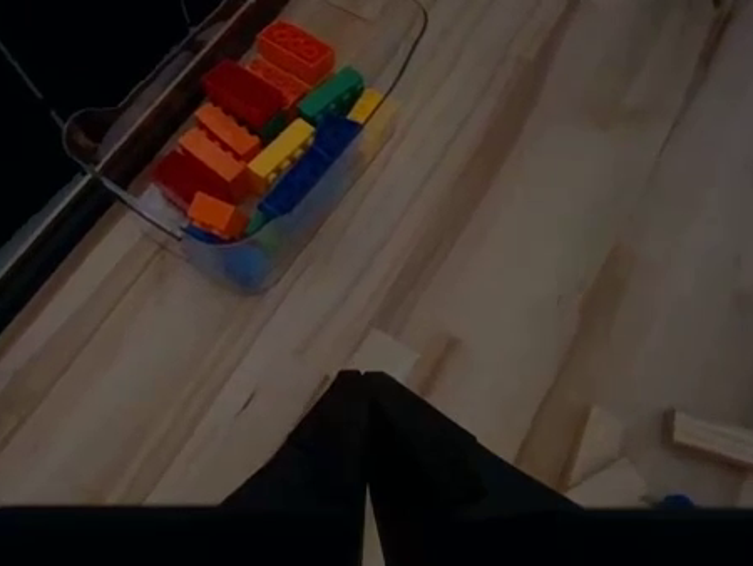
max dimension of the small red studded block at pixel (288, 44):
7.6 cm
the green brick at pixel (328, 101) ↔ the small red studded block at pixel (288, 44) distance:
8.7 cm
